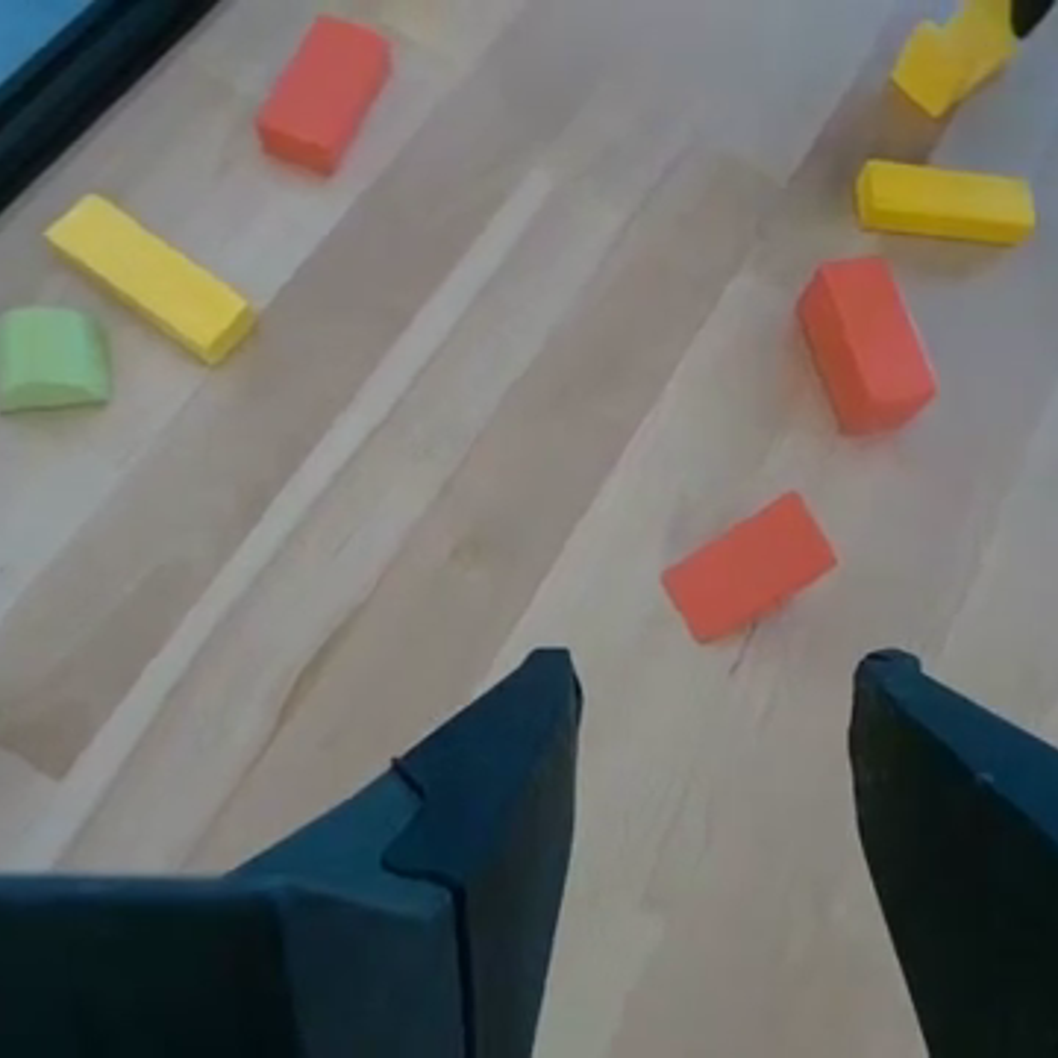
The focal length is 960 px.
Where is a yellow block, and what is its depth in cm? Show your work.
Pixel: (98, 236)
Edge pixels: (67, 214), (238, 339)
Apparent span = sqrt((238 - 67)**2 + (339 - 214)**2) = 212 px
Actual span ~ 7.5 cm
Distance from the camera = focal length * actual span / apparent span = 960 * 7.5 / 212 = 34.0 cm
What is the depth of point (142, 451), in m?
0.33
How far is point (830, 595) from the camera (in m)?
0.36
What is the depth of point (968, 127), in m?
0.45
